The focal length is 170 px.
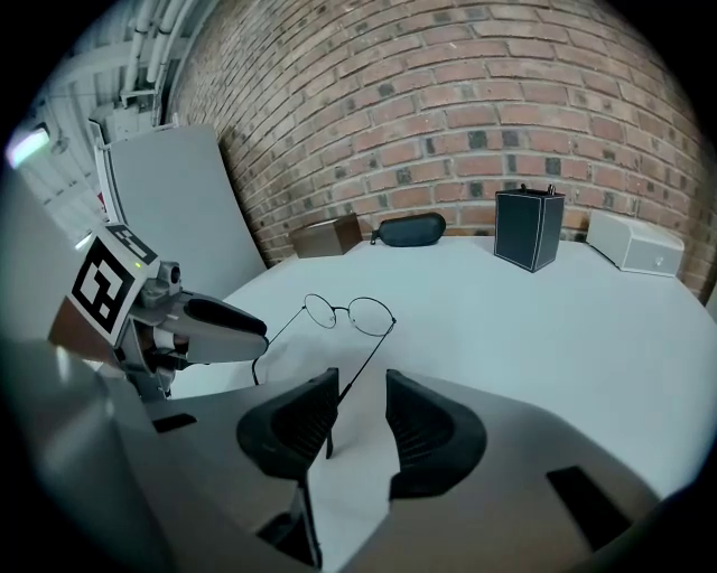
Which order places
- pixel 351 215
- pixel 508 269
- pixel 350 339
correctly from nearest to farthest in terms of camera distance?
pixel 350 339
pixel 508 269
pixel 351 215

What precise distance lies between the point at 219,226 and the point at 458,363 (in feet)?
3.036

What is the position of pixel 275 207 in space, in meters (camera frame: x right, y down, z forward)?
(-0.385, -0.356, 0.661)

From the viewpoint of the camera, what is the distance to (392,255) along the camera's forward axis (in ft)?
1.258

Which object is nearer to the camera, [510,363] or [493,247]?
[510,363]

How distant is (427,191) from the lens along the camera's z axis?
0.385 m

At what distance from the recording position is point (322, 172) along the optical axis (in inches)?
18.91

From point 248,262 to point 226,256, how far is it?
0.110 meters

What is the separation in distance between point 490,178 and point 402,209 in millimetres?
237

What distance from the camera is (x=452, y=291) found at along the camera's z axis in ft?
0.743

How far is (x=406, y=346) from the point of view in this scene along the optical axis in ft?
0.573

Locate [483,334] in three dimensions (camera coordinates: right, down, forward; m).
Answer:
(0.130, 0.050, 0.155)

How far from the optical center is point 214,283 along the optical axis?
0.606 m

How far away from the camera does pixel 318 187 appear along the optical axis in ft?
1.693

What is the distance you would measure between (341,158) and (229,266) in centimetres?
66.1

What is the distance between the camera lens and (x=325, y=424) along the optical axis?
84 millimetres

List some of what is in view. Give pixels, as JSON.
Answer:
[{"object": "glasses", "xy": [352, 312]}]

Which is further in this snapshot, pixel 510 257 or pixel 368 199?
pixel 368 199
